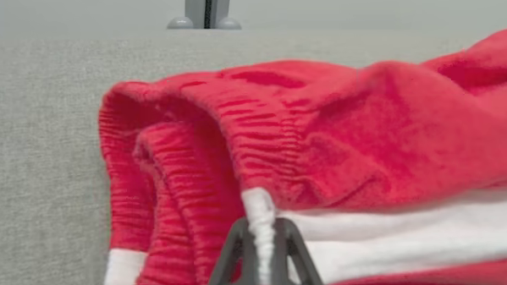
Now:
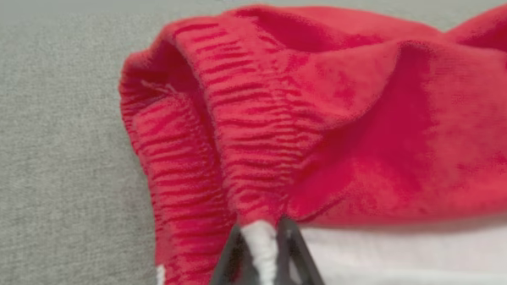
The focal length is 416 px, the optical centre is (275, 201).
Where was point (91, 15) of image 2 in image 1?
[29, 40]
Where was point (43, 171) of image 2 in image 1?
out of view
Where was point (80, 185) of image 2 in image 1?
out of view
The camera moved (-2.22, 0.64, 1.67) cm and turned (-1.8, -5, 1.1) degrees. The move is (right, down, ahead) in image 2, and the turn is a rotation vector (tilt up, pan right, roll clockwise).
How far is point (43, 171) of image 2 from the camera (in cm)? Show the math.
Match in image 1: out of view, so can't triangulate
Depth by eye: about 14.6 cm
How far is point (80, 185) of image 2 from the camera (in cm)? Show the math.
Match in image 1: out of view, so can't triangulate
Depth by eye: about 14.2 cm
